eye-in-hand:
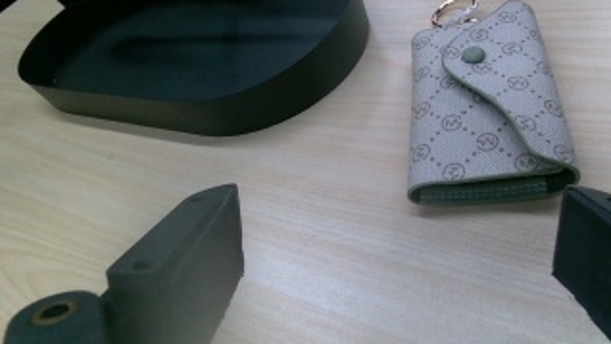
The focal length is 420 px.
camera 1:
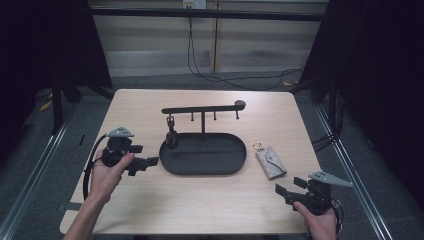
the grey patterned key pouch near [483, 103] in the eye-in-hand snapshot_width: 62 millimetres
